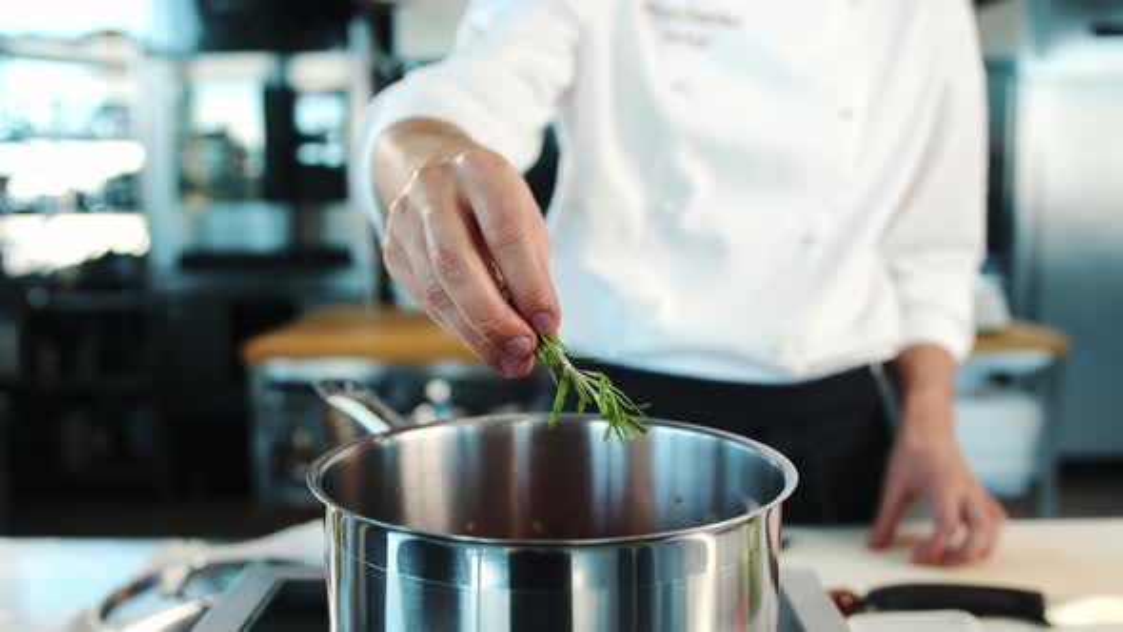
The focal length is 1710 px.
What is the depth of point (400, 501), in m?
0.887
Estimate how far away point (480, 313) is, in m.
0.821
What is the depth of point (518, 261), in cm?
82.3
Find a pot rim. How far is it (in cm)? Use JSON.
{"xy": [552, 543], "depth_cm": 73.6}
